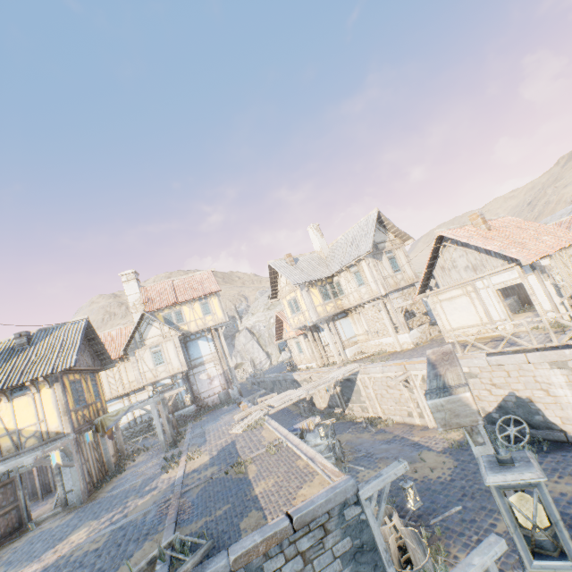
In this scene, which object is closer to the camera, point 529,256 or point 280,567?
point 280,567

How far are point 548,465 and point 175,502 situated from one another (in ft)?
40.0

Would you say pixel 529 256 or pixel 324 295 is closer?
pixel 529 256

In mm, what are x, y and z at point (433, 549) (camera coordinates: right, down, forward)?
(4028, 7168, 7789)

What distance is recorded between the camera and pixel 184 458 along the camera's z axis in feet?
44.0

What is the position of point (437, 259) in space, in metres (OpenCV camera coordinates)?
(8.59, -1.50, 16.22)

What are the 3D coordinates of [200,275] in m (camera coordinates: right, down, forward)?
(-8.81, -1.06, 29.52)

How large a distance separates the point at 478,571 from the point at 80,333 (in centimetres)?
1844

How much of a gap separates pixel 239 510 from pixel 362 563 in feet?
10.1

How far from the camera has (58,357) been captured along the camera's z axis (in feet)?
46.3

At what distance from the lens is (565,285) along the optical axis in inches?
506

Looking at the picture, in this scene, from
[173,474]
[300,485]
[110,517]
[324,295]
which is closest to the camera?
[300,485]

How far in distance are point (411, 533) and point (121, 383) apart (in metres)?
24.4

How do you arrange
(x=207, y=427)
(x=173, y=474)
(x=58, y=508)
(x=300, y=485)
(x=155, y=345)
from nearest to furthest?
(x=300, y=485) < (x=173, y=474) < (x=58, y=508) < (x=207, y=427) < (x=155, y=345)

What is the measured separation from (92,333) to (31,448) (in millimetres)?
6729

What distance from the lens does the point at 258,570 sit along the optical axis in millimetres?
5840

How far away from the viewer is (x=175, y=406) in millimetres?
24016

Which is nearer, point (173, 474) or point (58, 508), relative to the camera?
point (173, 474)

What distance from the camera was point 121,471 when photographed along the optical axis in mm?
15070

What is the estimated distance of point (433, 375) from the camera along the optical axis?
88.0 inches

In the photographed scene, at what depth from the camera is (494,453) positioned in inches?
70.3

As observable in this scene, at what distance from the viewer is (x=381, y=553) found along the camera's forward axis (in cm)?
653

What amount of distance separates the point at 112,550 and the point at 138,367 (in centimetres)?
1805
